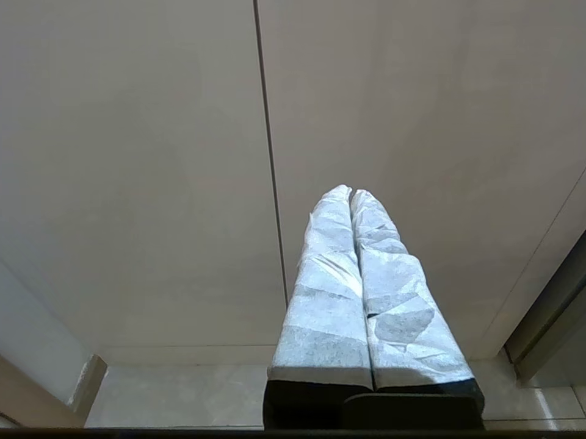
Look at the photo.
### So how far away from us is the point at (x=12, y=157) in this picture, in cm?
59.0 centimetres

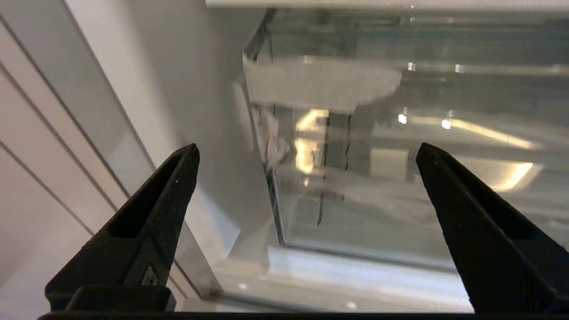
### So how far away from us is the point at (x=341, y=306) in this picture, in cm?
20.0 centimetres

